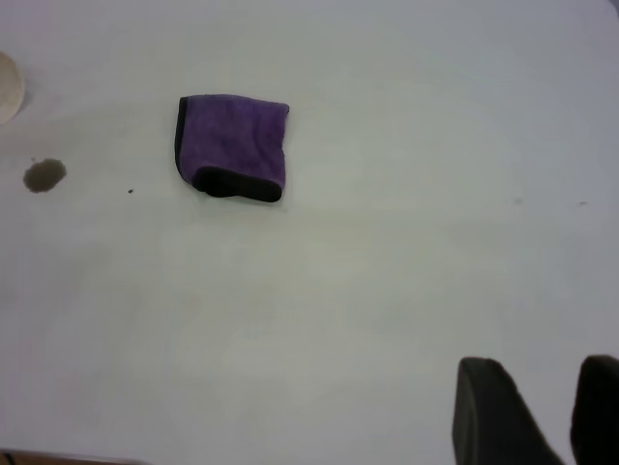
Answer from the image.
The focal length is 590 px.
The spot at pixel (131, 349) vs the stain at (44, 175): is the first one nearer the camera?

yes

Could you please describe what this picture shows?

A folded purple cloth with black edging lies on a white surface near a dark brownish spot, with a pale rounded object at the left edge and dark gripper fingers at the lower right.

Who is nearer to the camera, the spot at pixel (134, 207) or the spot at pixel (191, 68)?

spot at pixel (134, 207)

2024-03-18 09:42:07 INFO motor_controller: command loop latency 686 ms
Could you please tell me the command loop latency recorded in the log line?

686 ms

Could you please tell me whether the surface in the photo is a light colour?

Yes, the surface is a light colour.

What's the distance to the spot at pixel (335, 266) from the camera position? Answer in inches. Number only.

20.7

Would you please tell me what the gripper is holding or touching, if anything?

Nothing that can be seen

